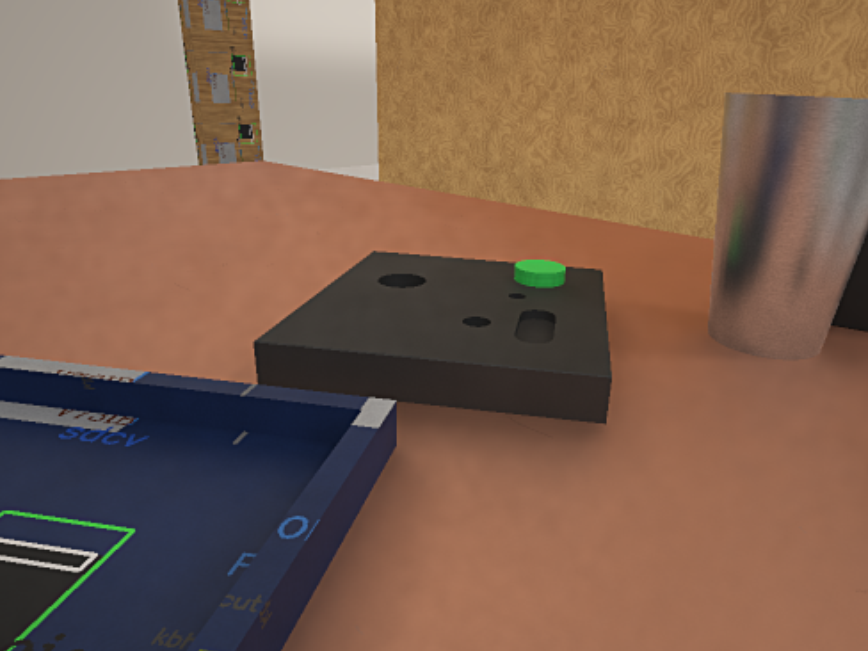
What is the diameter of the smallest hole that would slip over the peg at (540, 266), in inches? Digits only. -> 1
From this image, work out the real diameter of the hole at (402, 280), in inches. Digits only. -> 1
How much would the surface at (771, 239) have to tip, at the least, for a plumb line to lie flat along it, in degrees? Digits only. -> 6
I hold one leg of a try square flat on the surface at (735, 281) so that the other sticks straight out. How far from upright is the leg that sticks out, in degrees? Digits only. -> 84
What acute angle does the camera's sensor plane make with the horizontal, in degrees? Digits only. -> 69
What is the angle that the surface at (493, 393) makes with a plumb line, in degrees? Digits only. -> 0
